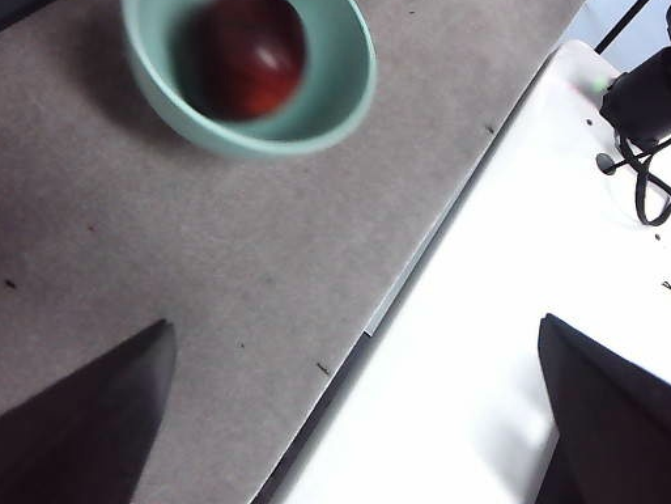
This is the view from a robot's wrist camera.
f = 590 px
Is the plum located at column 247, row 53 found on the right side of the jaws from the camera's view? Return a boolean. -> False
My hand camera: how far up or down to the plum located at column 247, row 53 from my aim, in millimetres? Tell me briefly. -> A correction of 31 mm up.
how much left or right till im lined up with the bowl located at column 338, row 98
Use millimetres. Tell me briefly. -> 13 mm to the left, approximately.
What's the distance from my viewpoint to the bowl located at column 338, row 98, in millimetres? Answer in a sentence. -> I'd say 343 mm.
How far is the plum located at column 247, row 53 in front of your fingers, counting only the gripper's forward direction, in millimetres? Tell me briefly. -> 201 mm in the pointing direction.
